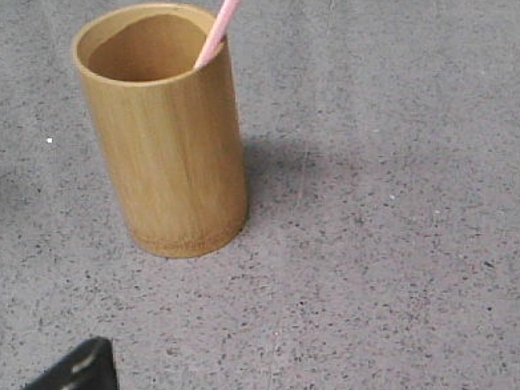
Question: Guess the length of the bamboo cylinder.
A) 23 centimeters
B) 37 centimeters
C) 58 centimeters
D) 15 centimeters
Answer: D

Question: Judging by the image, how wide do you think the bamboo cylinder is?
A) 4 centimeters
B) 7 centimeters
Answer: B

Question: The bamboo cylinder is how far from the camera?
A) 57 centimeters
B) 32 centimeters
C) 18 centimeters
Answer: B

